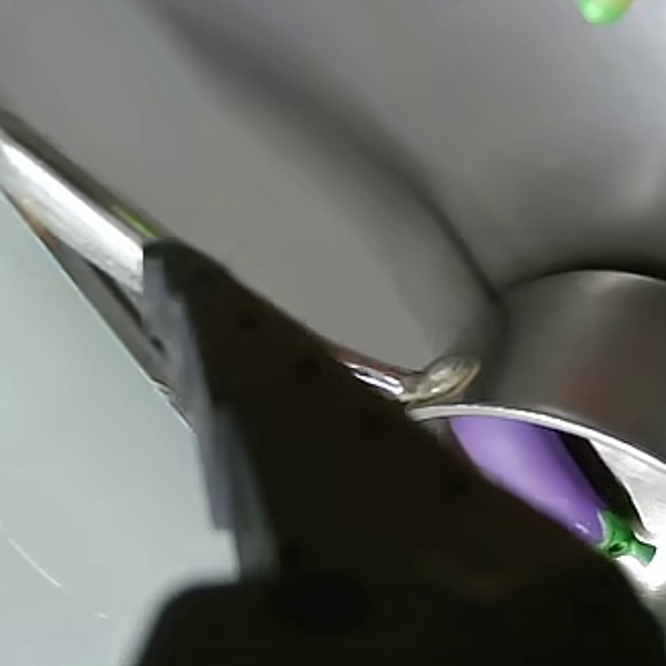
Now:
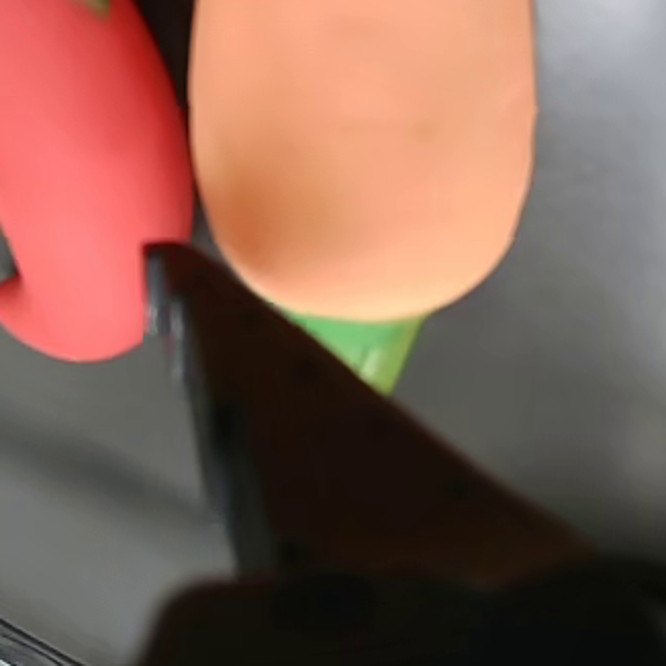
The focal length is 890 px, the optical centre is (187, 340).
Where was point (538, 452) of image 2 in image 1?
out of view
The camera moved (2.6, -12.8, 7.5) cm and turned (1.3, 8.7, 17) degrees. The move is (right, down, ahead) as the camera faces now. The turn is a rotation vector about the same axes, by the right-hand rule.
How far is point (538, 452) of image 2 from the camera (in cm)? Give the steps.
Match in image 1: out of view, so can't triangulate
Depth ≈ 20.2 cm
